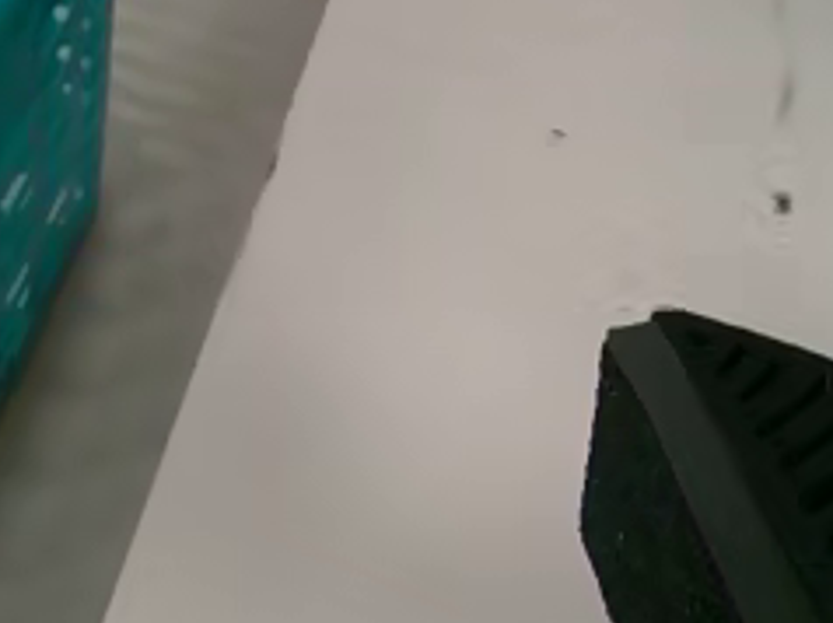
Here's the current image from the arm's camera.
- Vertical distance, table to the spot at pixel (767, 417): 18.9 cm
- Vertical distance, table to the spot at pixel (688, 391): 18.7 cm
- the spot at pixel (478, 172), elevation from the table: 0.0 cm
